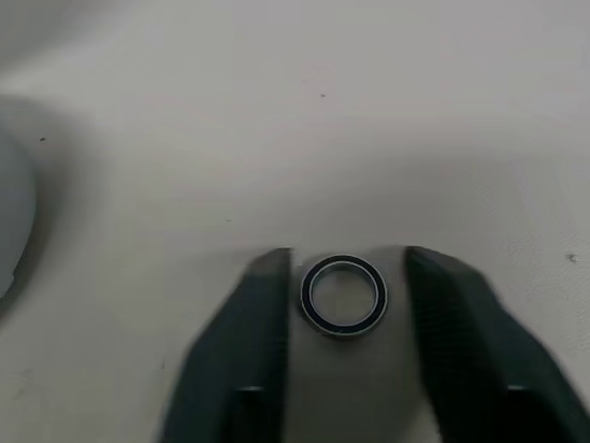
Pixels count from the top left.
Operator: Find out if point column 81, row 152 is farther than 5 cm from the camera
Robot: yes
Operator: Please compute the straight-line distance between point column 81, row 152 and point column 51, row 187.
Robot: I get 1.4 cm.
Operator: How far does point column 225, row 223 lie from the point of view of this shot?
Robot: Close to 10.8 cm.
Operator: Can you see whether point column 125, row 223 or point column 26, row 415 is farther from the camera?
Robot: Farther: point column 125, row 223
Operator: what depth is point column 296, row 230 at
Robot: Maybe 10.6 cm.
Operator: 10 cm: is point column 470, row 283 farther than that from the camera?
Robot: no
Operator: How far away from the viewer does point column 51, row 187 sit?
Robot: Around 11.6 cm.
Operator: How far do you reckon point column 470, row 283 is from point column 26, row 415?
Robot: It comes to 9.3 cm.
